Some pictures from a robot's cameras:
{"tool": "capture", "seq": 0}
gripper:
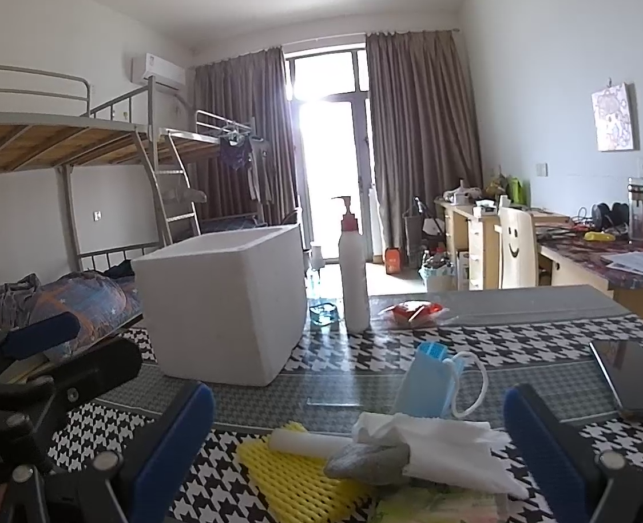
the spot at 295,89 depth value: 3905 millimetres
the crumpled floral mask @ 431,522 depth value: 154 millimetres
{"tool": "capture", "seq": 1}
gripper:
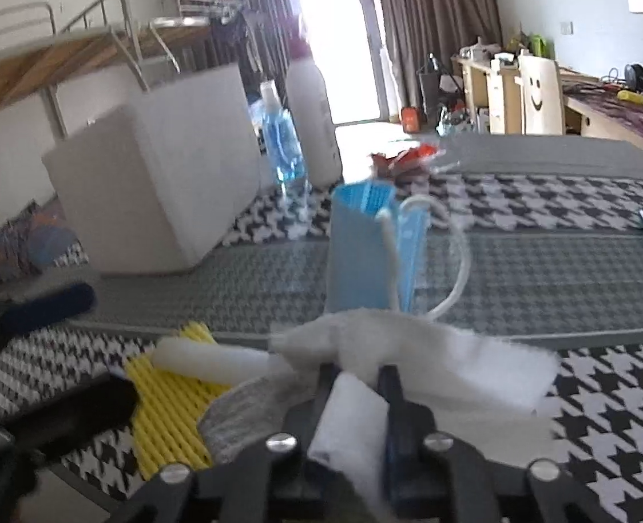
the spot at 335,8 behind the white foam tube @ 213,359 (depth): 2879 millimetres
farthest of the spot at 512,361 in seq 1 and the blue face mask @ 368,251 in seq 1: the blue face mask @ 368,251 in seq 1
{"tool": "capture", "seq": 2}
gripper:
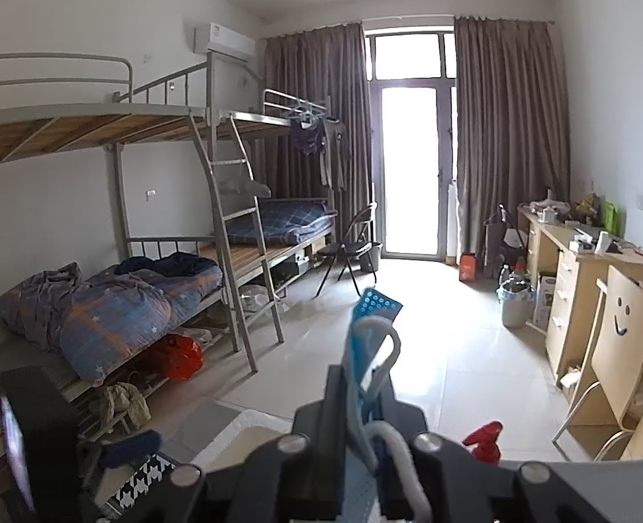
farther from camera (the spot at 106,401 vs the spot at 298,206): the spot at 298,206
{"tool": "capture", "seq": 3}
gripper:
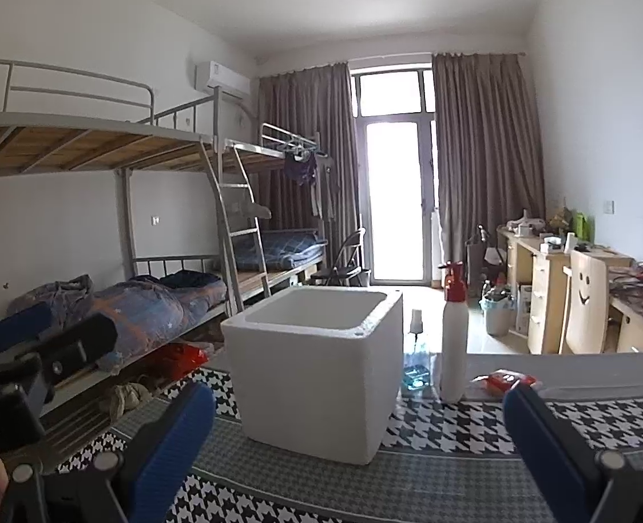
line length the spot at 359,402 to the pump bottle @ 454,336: 180 millimetres
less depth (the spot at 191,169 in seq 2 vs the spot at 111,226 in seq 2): the spot at 111,226 in seq 2
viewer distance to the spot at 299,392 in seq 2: 1744 millimetres
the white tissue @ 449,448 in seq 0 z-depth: 184 millimetres
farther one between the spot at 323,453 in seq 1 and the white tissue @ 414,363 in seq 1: the white tissue @ 414,363 in seq 1
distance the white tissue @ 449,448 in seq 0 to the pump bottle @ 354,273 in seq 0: 320 millimetres
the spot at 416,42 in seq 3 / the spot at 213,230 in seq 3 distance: 3123 millimetres
